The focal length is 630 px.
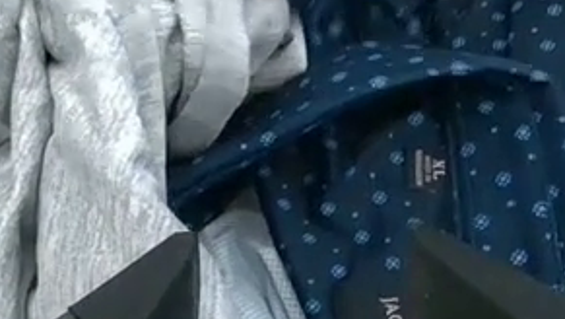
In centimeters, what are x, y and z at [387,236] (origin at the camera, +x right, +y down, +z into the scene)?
(3.6, 2.7, 22.4)

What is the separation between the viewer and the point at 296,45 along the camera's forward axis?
10.33 inches

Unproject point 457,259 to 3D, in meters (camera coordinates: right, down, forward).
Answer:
(0.025, 0.014, 0.091)

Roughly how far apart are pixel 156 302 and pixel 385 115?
17.6cm

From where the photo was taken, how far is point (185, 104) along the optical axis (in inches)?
9.09

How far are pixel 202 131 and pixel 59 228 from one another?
7.1 centimetres

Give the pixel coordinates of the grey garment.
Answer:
(45,49)

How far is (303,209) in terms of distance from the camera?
23.7 centimetres

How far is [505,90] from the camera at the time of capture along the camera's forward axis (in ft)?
0.769

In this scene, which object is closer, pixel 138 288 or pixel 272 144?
pixel 138 288

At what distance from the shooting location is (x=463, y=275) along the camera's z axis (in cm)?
8.5

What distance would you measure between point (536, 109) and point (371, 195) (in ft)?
0.218

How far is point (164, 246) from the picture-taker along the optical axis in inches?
3.81

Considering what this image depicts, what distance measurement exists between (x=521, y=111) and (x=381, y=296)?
0.272ft

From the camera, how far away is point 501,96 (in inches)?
9.21

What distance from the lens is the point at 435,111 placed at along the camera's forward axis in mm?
238
